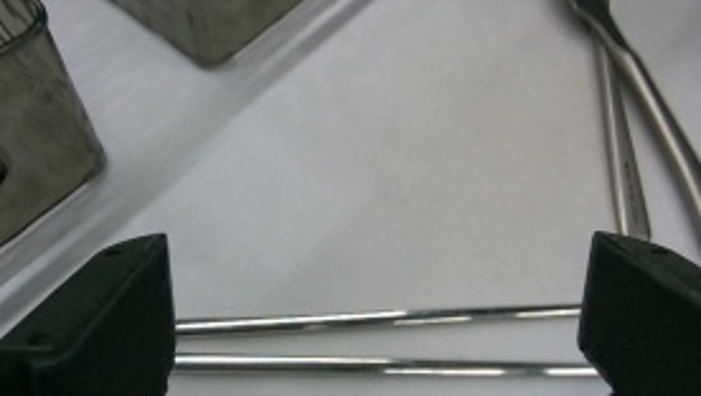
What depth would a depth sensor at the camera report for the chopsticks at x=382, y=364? 19.4cm
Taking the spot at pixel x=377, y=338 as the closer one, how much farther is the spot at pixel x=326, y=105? 5.1cm
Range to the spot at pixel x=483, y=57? 27.4cm
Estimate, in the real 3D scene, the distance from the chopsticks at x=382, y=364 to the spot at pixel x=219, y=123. 12.3cm
